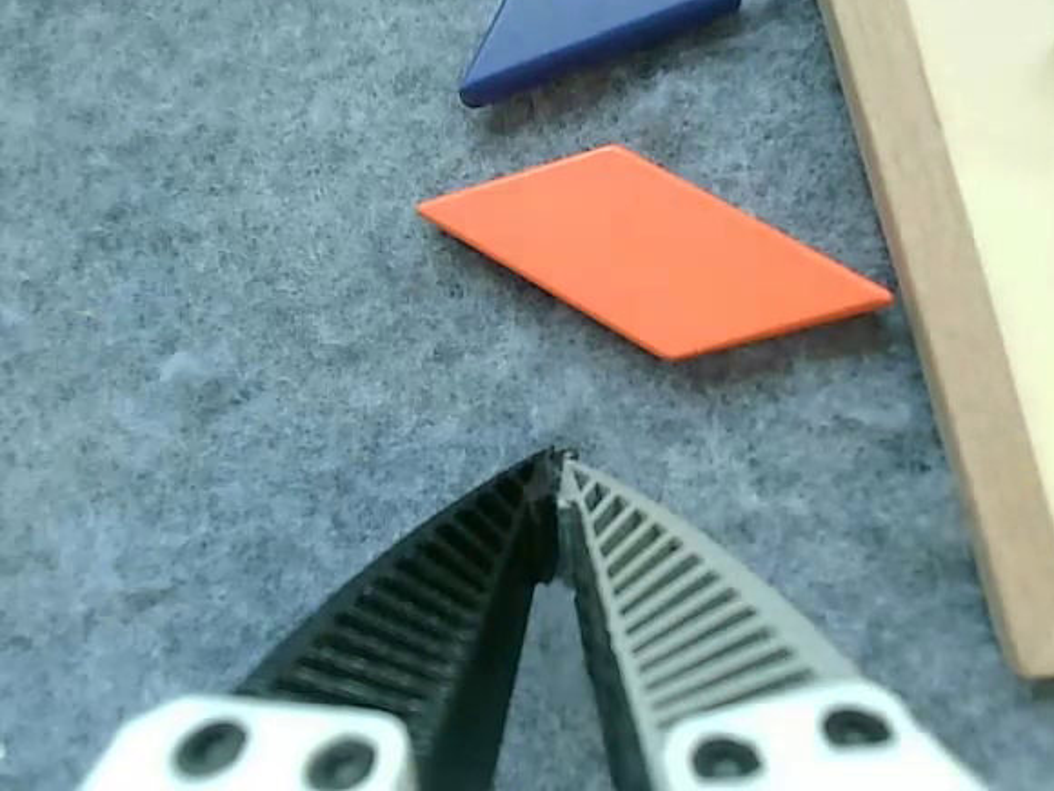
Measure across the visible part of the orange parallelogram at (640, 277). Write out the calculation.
Physical size ≈ 2.5 cm
Opposite edges: (612, 331), (691, 184)
Size in pixels = √((691 − 612)² + (331 − 184)²) = 167 px
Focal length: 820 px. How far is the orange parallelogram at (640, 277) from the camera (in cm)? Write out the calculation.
Distance = focal length × physical size ÷ size in pixels = 820 × 2.5 ÷ 167 = 12.3 cm
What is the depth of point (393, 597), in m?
0.097
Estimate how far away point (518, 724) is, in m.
0.134
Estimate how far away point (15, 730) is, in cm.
14.8
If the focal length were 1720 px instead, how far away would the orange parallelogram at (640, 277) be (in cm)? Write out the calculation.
Distance = focal length × physical size ÷ size in pixels = 1720 × 2.5 ÷ 167 = 25.7 cm
